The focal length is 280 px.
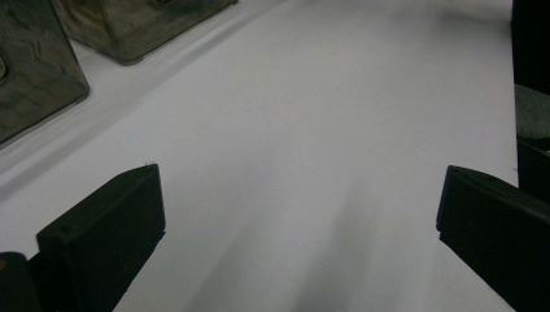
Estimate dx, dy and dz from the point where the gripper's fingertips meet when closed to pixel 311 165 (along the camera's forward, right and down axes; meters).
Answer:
(0.056, 0.013, -0.002)

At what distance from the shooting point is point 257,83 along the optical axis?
21.1 centimetres

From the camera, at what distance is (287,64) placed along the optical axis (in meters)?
0.231

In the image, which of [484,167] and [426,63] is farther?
[426,63]

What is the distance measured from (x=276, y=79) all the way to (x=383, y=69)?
0.097m

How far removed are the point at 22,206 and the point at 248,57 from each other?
0.568 ft

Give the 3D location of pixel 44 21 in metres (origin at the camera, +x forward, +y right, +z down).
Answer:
(0.141, -0.116, -0.068)

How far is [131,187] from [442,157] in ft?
0.618

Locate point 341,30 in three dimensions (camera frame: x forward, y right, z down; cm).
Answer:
(27.6, 6.6, -12.4)

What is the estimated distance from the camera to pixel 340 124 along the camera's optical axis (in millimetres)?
195

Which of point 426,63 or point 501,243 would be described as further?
point 426,63

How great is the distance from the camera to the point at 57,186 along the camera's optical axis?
0.143 m

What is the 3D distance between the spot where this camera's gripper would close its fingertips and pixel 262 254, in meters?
0.047

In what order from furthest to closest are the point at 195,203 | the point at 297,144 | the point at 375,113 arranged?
the point at 375,113, the point at 297,144, the point at 195,203

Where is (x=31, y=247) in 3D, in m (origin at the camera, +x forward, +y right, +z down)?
(0.122, -0.106, 0.040)

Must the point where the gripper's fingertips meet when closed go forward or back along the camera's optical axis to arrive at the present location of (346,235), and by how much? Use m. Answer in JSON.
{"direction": "forward", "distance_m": 0.031}

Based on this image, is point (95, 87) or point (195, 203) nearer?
point (195, 203)

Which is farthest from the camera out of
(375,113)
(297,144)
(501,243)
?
(375,113)

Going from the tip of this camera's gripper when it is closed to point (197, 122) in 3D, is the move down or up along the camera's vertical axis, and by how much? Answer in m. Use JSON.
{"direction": "up", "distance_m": 0.029}

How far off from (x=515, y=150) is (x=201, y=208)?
21.8 cm

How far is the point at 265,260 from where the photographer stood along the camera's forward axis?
0.132 m

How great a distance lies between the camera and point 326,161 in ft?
0.567

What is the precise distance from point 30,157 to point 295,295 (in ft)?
0.512

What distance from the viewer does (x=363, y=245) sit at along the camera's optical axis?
143 mm

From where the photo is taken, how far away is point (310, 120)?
0.636 feet

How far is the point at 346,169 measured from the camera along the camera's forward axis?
0.171 m

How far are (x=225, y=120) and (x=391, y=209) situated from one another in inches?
4.51
